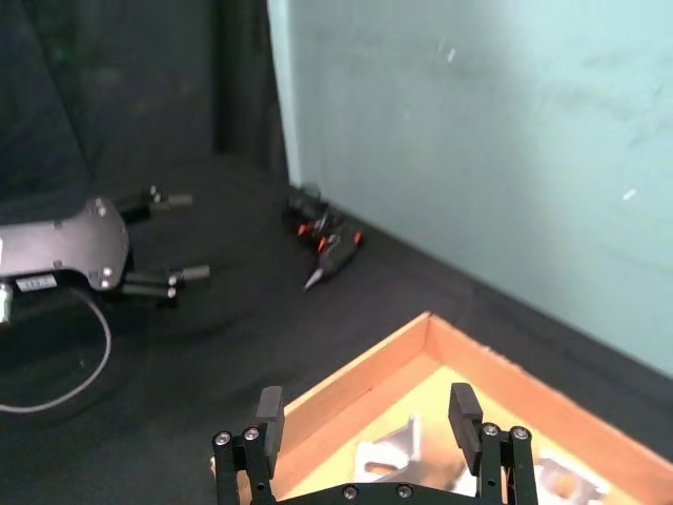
Question: What distance is there between the point at (124,88) and the point at (620,387) (cm)?
Answer: 83.3 cm

Question: Measure how far the point at (322,385) and the point at (32,77) are from each other. Measure in cm.
Answer: 69.1 cm

Question: So how far away from us is the point at (332,285) in this picture (cm)?
Answer: 44.1 cm

Question: Not the pixel distance, the real one: how far is the point at (350,27) from the point at (332,285) (cm)?
Answer: 59.6 cm

Question: distance camera the point at (98,235)
Measure in cm.
Answer: 29.2 cm

Question: How far into the scene is the point at (322,385), counting from the camera (cm)?
Answer: 28.5 cm

Question: Find the depth of the point at (620,387). Measure in cm.
Answer: 33.5 cm

Question: I'd like the distance from the camera to the point at (32,77). Measure in cm.
Answer: 64.2 cm

